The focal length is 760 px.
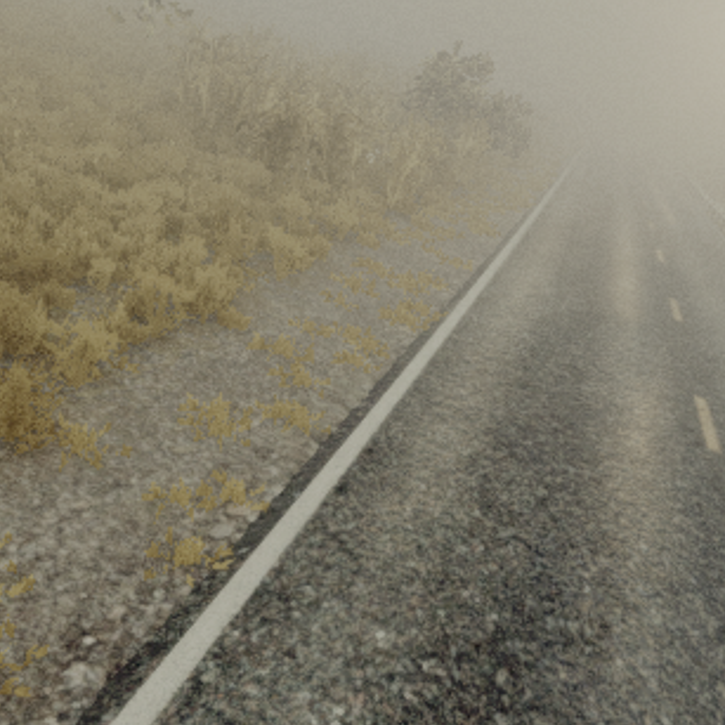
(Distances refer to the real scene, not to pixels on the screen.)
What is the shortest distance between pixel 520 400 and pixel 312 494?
3.40 meters

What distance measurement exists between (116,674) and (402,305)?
707 centimetres

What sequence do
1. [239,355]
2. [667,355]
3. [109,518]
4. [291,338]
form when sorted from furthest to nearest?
1. [667,355]
2. [291,338]
3. [239,355]
4. [109,518]

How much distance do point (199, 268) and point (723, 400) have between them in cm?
747

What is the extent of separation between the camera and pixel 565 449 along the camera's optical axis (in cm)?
759

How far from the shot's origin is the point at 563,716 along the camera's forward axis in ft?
14.5

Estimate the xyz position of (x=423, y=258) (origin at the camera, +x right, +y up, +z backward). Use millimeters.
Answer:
(1154, 1857, -13281)

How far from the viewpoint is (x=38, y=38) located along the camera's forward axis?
65.1 ft

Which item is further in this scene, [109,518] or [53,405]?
[53,405]

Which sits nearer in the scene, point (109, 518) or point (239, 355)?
point (109, 518)

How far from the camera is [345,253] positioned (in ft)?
39.7

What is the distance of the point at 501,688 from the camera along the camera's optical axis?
452 cm

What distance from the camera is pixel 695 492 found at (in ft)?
24.7

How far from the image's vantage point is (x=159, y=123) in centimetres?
1457

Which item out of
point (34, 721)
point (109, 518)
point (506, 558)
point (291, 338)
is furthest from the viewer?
point (291, 338)

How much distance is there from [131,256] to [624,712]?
22.3 feet

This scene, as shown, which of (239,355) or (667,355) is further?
(667,355)

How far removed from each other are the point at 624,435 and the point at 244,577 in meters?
5.04

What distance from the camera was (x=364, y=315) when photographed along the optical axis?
9.98 meters

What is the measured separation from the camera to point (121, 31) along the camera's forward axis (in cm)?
2550

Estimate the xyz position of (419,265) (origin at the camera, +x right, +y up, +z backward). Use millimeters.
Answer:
(1031, 1666, -12792)

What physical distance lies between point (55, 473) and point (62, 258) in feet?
9.18

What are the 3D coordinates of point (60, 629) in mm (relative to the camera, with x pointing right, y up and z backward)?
(-1608, -1445, -4430)
